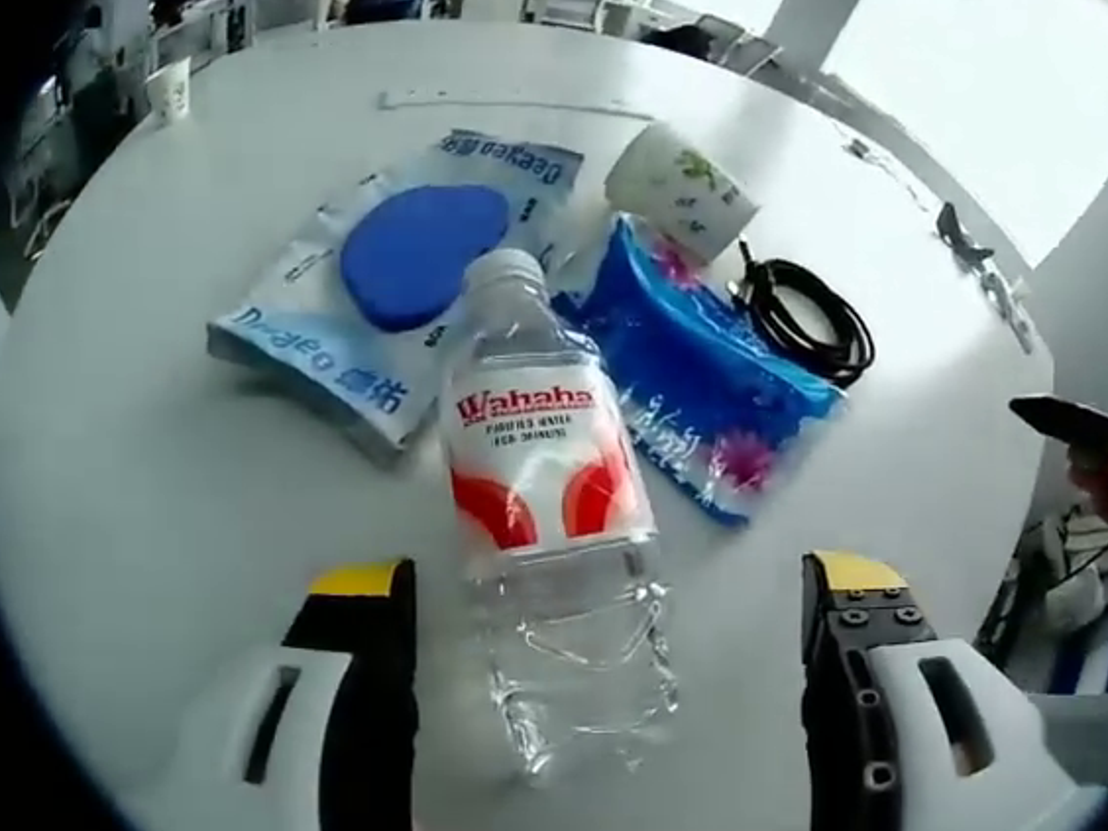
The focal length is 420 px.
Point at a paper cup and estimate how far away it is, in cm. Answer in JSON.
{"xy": [663, 181], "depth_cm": 21.6}
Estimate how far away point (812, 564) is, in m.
0.096
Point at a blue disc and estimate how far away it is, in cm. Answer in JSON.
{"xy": [409, 250], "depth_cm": 17.9}
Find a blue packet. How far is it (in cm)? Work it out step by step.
Position in the image: (716, 407)
Edge pixels: (590, 291), (780, 458)
Size in the image = √((780 − 590)² + (458 − 291)²) = 253 px
Actual size ≈ 11.6 cm
Distance from the camera = focal length × actual size ÷ size in the image = 420 × 11.6 ÷ 253 = 19.3 cm
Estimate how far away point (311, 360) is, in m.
0.127
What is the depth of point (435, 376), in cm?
15.2
